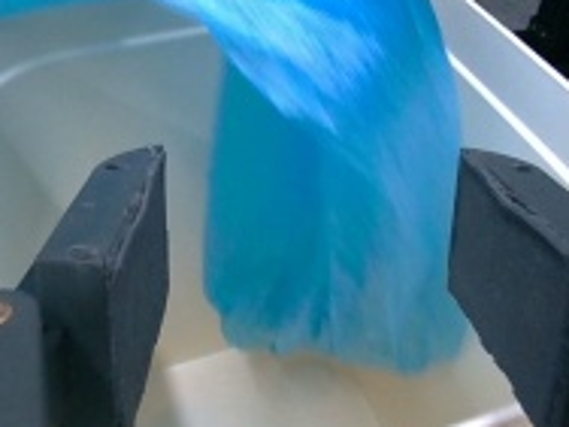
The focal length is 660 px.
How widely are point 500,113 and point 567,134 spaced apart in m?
0.03

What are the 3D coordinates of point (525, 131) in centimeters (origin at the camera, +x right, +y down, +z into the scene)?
(7.3, -2.5, 20.3)

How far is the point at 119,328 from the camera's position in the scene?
0.252 ft

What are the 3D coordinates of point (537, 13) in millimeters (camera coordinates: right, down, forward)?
(695, -551, 1798)

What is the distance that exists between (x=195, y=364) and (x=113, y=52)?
208mm

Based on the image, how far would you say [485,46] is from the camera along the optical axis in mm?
211

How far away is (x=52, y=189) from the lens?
24.4 centimetres

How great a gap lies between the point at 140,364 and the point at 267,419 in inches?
11.44

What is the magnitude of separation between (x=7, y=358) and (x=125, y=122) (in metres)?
0.19

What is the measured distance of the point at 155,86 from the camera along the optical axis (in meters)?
0.24

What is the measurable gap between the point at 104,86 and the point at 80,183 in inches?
1.62

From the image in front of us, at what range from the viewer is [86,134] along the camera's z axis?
239 mm

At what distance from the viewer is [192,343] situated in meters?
0.37

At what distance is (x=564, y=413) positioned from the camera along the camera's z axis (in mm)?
76

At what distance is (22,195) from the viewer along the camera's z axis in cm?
22.2

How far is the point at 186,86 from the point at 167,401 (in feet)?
0.64

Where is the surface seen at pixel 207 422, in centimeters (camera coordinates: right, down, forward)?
(-4.2, 11.1, 36.2)

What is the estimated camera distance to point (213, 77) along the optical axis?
0.813 feet
